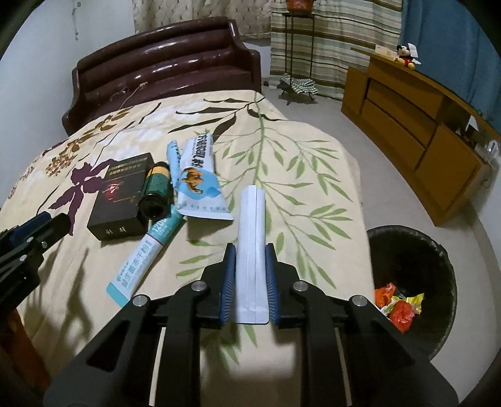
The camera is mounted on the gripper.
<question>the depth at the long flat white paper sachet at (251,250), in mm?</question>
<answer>115 mm</answer>
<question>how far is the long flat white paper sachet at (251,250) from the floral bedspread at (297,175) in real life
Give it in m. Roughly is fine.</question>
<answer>0.09 m</answer>
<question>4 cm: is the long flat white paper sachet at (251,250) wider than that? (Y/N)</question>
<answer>N</answer>
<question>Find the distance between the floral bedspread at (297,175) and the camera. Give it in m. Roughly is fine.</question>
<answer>0.17 m</answer>
